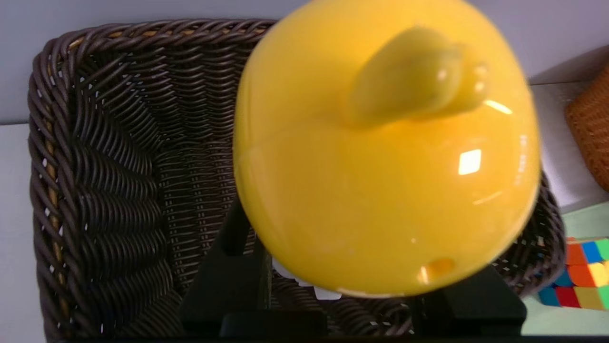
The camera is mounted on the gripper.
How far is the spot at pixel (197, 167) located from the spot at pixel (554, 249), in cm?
About 26.3 cm.
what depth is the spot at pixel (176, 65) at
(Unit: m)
About 0.183 m.
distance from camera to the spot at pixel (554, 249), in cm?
About 20.5 cm.
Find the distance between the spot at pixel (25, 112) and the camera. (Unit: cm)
About 22.4 cm.
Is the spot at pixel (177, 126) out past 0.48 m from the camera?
No.
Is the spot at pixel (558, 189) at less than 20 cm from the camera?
No.
